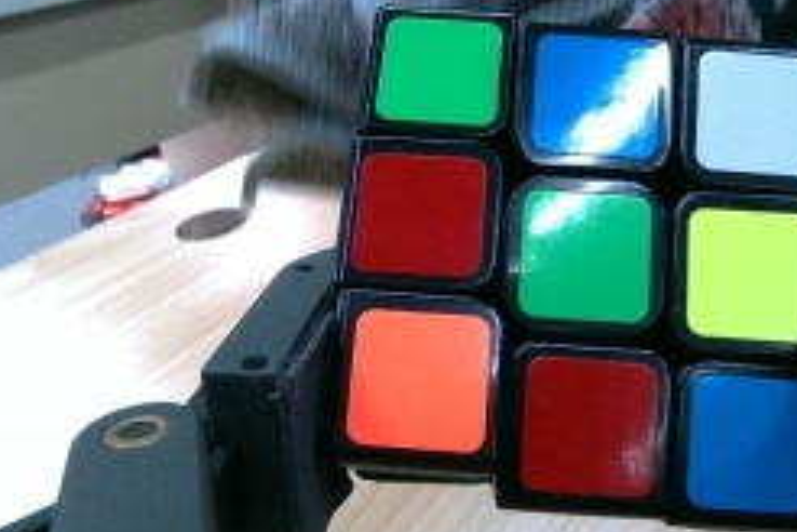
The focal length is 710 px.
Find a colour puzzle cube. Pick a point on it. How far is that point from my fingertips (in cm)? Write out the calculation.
Where the fingertips would meet: at (554, 298), depth: about 11.2 cm
Colour puzzle cube: at (581, 277), depth: about 8.8 cm
Forward = object depth - fingertip depth = 8.8 - 11.2 = -2.4 cm
Right of the fingertips: about 0.1 cm
Down from the fingertips: about -0.3 cm
Straight-line distance = sqrt(forward^2 + right^2 + down^2) = sqrt((-2.4)^2 + 0.1^2 + (-0.3)^2) = 2.4 cm
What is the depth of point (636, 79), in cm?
9.1
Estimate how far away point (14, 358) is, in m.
0.361
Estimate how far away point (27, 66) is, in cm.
141.0
